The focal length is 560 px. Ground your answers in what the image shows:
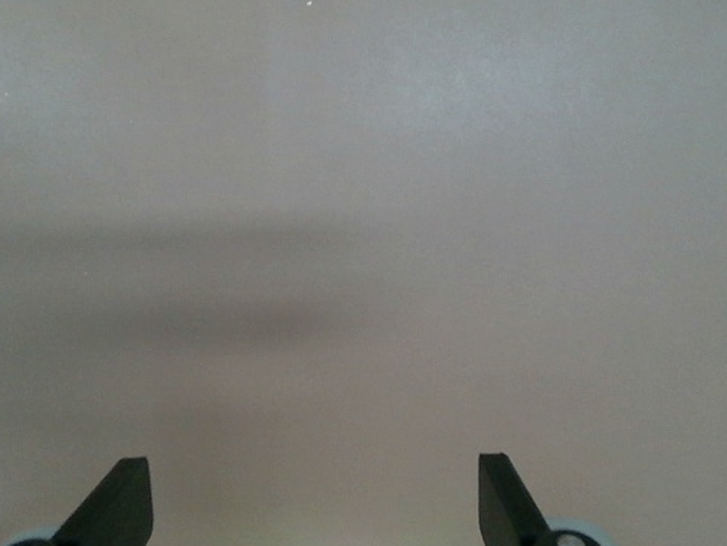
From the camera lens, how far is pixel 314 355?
642 millimetres

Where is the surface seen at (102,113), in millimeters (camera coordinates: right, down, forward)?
(-281, -172, 587)

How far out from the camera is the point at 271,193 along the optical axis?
23.74 inches

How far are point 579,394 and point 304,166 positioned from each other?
0.407 metres

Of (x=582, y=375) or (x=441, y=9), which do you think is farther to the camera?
(x=582, y=375)

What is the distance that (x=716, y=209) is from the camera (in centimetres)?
60.1

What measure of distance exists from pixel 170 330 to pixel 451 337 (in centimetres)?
32.2

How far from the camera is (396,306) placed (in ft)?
2.065

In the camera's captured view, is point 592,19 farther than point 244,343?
No

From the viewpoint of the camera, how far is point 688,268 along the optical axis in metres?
0.615

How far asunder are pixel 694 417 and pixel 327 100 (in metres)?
0.553

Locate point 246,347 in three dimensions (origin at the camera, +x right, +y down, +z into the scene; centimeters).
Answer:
(-13.5, 8.6, 64.2)

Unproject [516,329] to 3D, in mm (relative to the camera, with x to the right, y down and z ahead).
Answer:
(172, 63, 633)

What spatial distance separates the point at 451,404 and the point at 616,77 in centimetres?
39.7

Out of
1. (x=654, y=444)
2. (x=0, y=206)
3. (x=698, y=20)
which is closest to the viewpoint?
(x=698, y=20)

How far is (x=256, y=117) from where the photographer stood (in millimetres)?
585

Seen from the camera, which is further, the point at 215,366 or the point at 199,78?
the point at 215,366

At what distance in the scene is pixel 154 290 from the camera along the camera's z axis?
62.9 cm

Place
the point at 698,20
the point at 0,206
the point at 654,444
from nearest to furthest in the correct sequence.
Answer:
1. the point at 698,20
2. the point at 0,206
3. the point at 654,444

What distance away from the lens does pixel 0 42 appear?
1.876ft

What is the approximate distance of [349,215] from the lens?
1.991ft

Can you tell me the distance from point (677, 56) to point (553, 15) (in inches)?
5.31

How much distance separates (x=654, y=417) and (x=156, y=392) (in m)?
0.584
